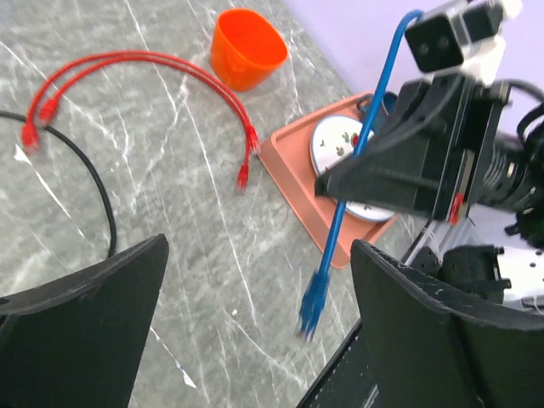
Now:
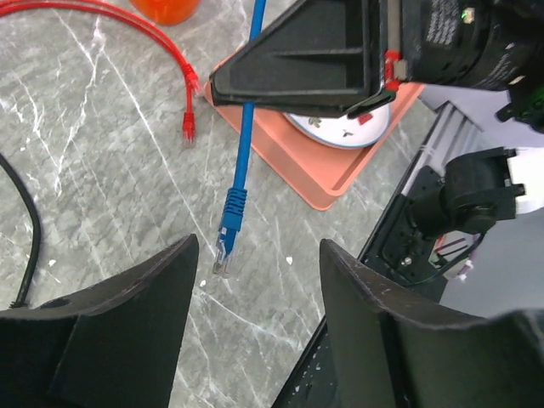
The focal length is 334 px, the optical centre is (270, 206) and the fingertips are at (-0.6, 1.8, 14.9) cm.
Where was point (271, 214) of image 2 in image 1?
[296, 264]
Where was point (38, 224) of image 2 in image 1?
[114, 235]
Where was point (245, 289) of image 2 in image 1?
[267, 324]
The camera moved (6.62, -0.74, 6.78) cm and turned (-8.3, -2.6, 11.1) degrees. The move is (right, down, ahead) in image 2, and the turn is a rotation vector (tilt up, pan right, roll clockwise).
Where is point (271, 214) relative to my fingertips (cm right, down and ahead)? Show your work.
Same point in image 1: (296, 264)
Lens distortion: small
Without the rotation = (296, 264) rotated by (8.3, 2.6, -11.1) degrees = (317, 208)
Shift in x = 317 − 271 = 46 px
Pixels from centre = 317 − 270 = 47 px
Depth = (focal length × move right − pixels from centre × move ahead) / shift = (334 × 6.62 − 47 × 6.78) / 46 = (2211.08 − 318.66) / 46 = 1892.42 / 46 = 41.1 cm
Right of the camera = (x − centre x) × depth / focal length = (271 − 270) × 41.1 / 334 = 0.1 cm
Down from the camera = (y − centre y) × depth / focal length = (214 − 206) × 41.1 / 334 = 1.0 cm
Offset = (right, down, depth) − fingertips = (0.1, 1.0, 41.1) − (-0.6, 1.8, 14.9) = (0.7, -0.8, 26.2) cm
Between the fingers? no
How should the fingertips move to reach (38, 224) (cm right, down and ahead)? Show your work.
Same point in image 1: (114, 235)
Lens distortion: small
Without the rotation = (114, 235) rotated by (8.3, 2.6, -11.1) degrees = (137, 214)
Shift in x = 137 − 38 = 99 px
Pixels from centre = 137 − 270 = -133 px
Depth = (focal length × move right − pixels from centre × move ahead) / shift = (334 × 6.62 − (-133) × 6.78) / 99 = (2211.08 − (-901.74)) / 99 = 3112.82 / 99 = 31.4 cm
Right of the camera ≈ -22.1 cm
Down from the camera ≈ 1.8 cm
Offset = (right, down, depth) − fingertips = (-22.1, 1.8, 31.4) − (-0.6, 1.8, 14.9) = (-21.5, 0.0, 16.5) cm
Between the fingers? no
